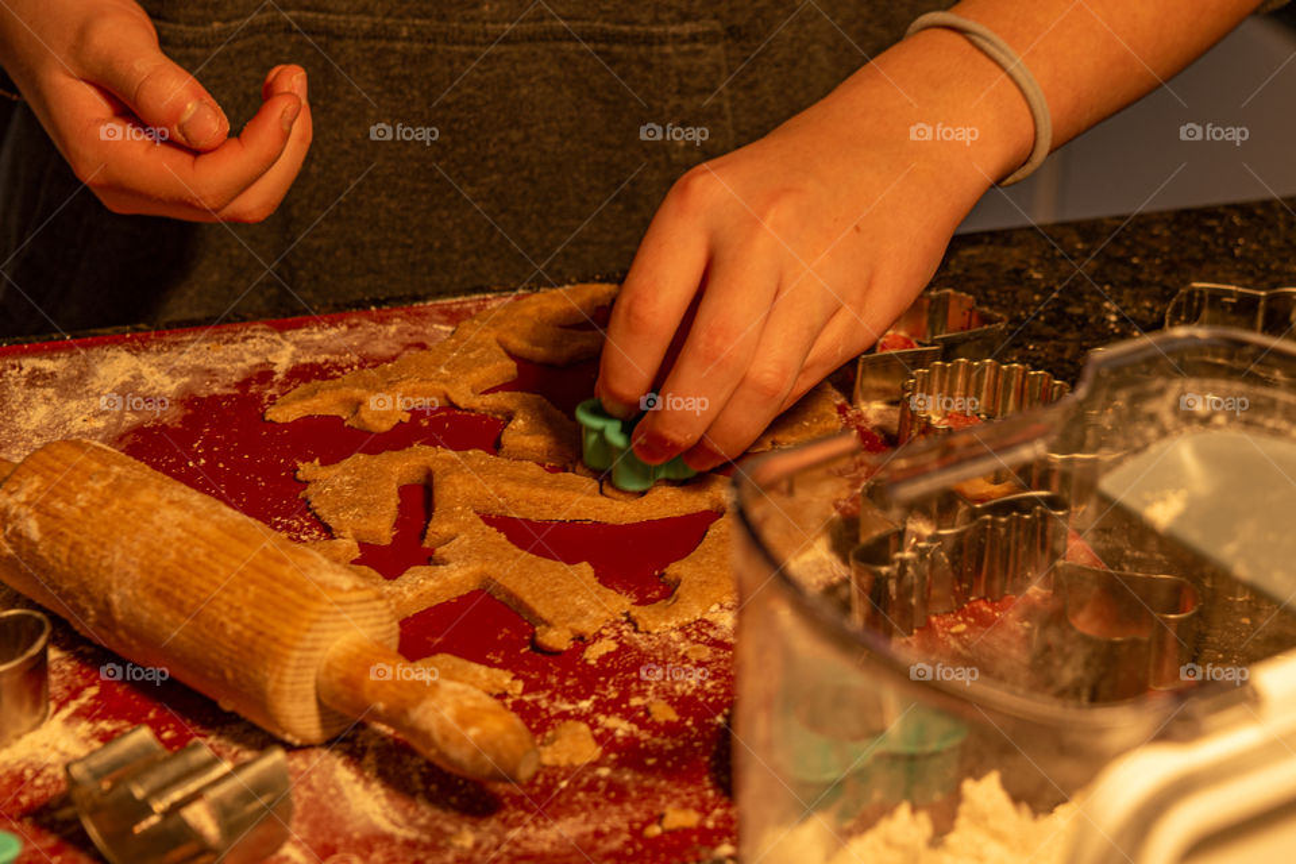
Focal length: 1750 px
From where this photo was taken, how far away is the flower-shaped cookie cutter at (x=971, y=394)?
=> 85.5 centimeters
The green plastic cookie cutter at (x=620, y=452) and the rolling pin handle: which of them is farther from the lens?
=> the green plastic cookie cutter
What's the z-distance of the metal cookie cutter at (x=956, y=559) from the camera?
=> 70.5 centimeters
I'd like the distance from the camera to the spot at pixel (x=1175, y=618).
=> 68.6 centimeters
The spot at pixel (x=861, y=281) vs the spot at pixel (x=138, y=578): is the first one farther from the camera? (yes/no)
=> yes
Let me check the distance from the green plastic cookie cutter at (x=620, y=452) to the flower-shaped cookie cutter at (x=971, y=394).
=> 18.7 centimeters
